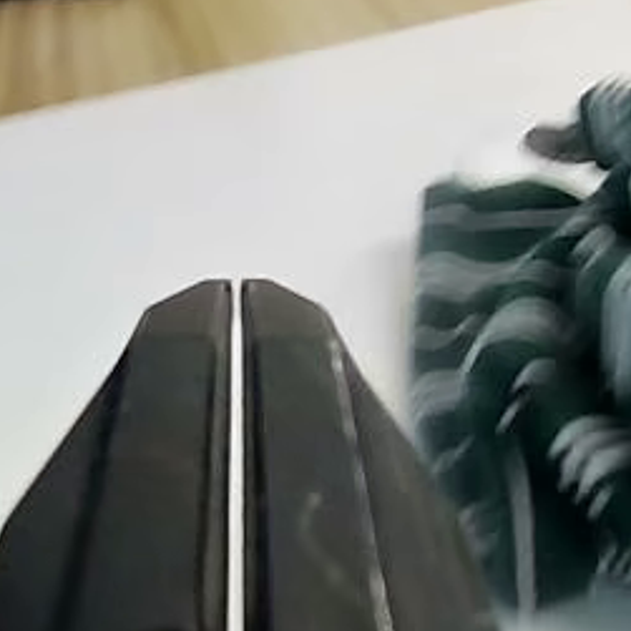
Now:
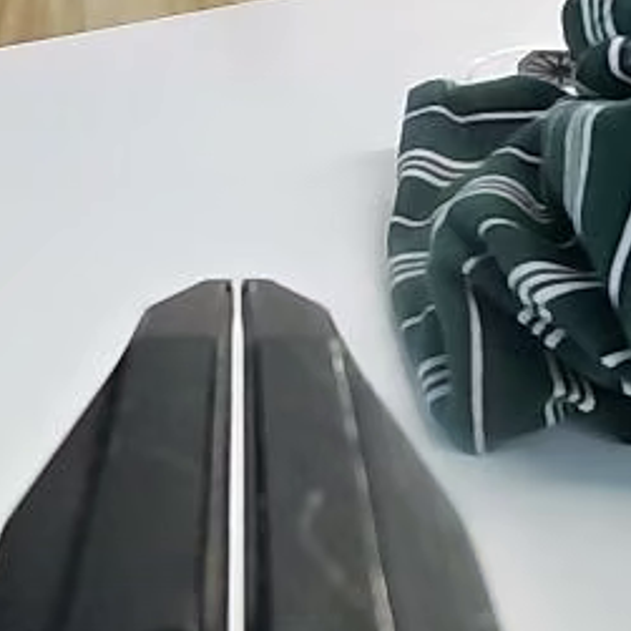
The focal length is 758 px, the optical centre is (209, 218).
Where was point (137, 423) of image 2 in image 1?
on the gripper
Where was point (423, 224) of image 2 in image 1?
[450, 341]
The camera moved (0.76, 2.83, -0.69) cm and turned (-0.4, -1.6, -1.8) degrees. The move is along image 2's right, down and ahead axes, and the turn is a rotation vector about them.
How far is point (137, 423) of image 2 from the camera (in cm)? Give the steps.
In image 1: it moves with the camera, so can't triangulate
Depth ≈ 6.7 cm
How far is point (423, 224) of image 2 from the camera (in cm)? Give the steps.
In image 1: (450, 341)
Lens distortion: small
Corrected for the turn = (450, 341) rotated by (0.4, 1.6, 1.8) degrees = (469, 345)
Disparity in y = 345 - 224 = 121 px
Pixels from centre = 345 - 218 = 127 px
Depth = (focal length · move down - pixels from centre · move ahead) / disparity = (758 · 2.83 - 127 · (-0.69)) / 121 = (2145.14 - (-87.63)) / 121 = 2232.77 / 121 = 18.5 cm
